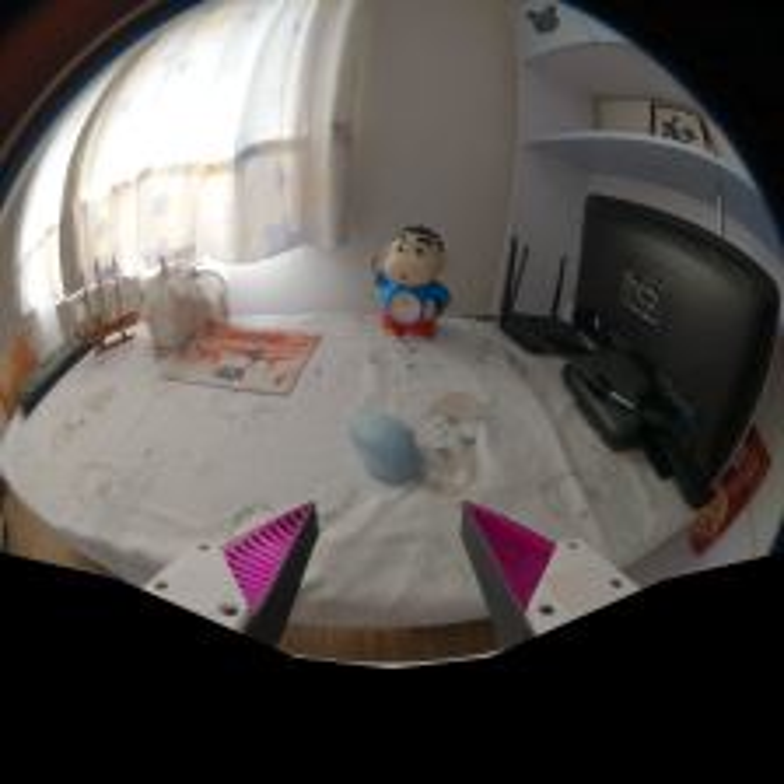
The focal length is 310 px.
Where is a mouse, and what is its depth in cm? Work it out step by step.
Location: (386, 449)
Edges: (371, 415), (402, 478)
Size in the image = √((402 - 371)² + (478 - 415)²) = 70 px
Real size ≈ 7.9 cm
Distance = focal length × real size / size in the image = 310 × 7.9 / 70 = 35.0 cm
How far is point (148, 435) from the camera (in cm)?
31.7
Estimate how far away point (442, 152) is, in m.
0.635
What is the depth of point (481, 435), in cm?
39.2
